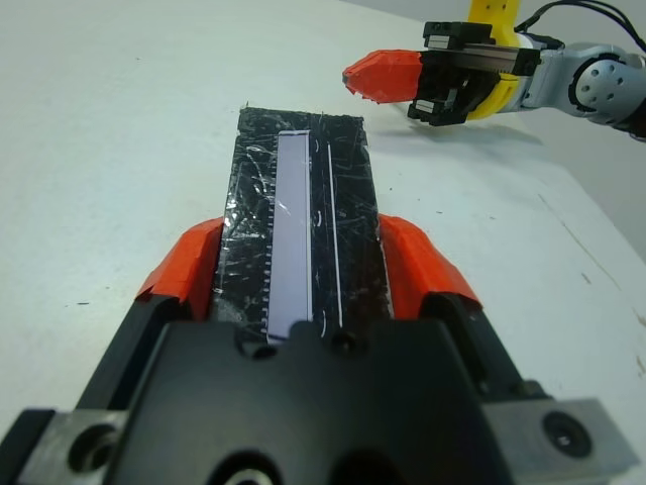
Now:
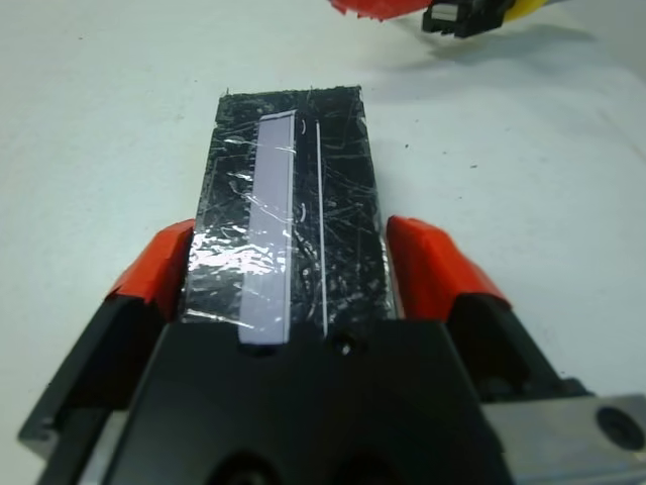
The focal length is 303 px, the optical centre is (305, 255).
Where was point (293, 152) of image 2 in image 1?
[309, 166]
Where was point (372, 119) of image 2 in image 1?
hidden
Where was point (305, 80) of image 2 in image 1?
hidden
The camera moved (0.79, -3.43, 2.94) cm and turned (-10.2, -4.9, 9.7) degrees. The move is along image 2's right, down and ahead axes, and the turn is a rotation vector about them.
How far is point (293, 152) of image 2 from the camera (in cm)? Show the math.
Same point in image 1: (309, 166)
Lens distortion: small
Corrected for the turn = (309, 166) rotated by (10.2, 4.9, -9.7) degrees = (315, 102)
Shift in y = 102 − 152 = -50 px
Pixels from centre = 102 − 255 = -153 px
Depth = (focal length × move down − pixels from centre × move ahead) ÷ shift = (303 × (-3.43) − (-153) × 2.94) ÷ (-50) = (-1039.29 − (-449.82)) ÷ (-50) = -589.47 ÷ (-50) = 11.8 cm
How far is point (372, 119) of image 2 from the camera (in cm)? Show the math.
Same point in image 1: hidden, so can't triangulate
Estimated depth ≈ 16.4 cm
